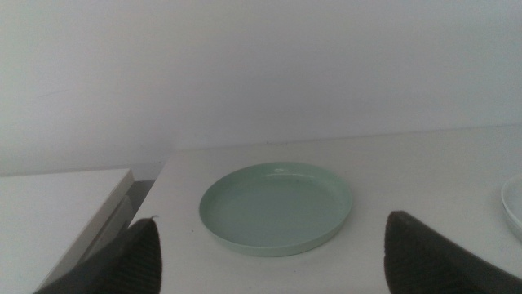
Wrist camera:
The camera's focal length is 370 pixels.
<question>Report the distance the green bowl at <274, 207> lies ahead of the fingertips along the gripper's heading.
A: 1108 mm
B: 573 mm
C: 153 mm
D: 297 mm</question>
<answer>D</answer>
